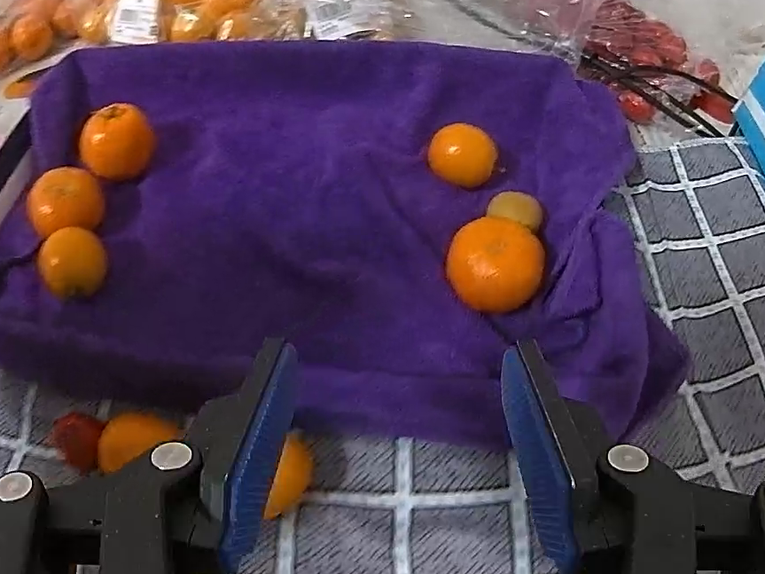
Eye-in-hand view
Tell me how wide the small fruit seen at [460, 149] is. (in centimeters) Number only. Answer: 3
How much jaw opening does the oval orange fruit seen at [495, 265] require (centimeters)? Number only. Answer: 4
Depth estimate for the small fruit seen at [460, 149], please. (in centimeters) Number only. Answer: 26
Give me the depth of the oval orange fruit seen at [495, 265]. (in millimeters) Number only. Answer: 217
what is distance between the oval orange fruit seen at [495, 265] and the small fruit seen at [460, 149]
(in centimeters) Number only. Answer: 7
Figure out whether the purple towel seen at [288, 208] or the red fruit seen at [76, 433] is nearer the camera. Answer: red fruit
